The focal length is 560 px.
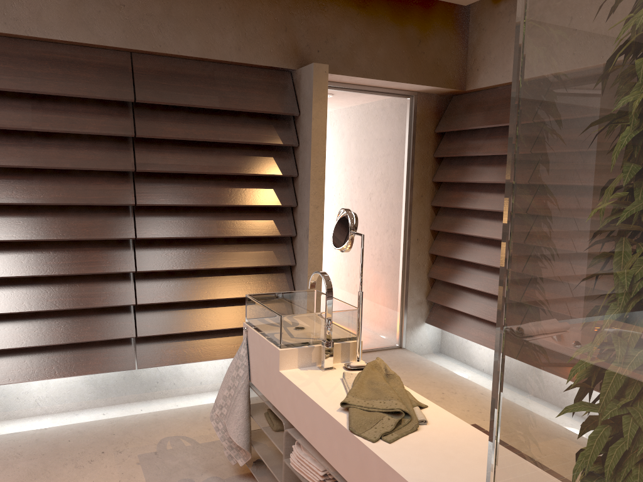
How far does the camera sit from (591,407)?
857 millimetres

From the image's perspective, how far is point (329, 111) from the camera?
3953mm

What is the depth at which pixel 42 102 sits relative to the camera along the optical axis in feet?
9.58

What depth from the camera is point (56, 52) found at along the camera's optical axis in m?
2.96

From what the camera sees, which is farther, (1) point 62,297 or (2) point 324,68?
(2) point 324,68

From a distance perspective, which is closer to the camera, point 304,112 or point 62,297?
point 62,297

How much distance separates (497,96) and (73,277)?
2977 mm

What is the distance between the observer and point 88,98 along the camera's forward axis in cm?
304

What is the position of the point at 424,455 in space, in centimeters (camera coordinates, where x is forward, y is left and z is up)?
(144, -27, -55)

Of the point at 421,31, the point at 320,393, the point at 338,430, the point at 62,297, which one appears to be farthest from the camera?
the point at 421,31

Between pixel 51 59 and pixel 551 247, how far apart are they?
2.87 m

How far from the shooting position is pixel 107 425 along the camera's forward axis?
9.57 feet

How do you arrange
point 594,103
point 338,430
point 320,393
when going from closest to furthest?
point 594,103
point 338,430
point 320,393

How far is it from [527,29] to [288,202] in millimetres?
2621

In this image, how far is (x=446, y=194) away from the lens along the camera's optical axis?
14.0 feet

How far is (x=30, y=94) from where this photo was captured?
2911 millimetres

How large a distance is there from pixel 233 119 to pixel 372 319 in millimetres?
1882

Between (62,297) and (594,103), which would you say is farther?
(62,297)

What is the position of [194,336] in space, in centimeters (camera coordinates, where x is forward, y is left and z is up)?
(341, 78, -58)

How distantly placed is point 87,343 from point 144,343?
31 centimetres

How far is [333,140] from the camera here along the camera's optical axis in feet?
13.1

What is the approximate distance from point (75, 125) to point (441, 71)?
2484 mm

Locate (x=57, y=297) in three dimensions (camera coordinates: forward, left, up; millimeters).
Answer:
(3007, 1426, -307)
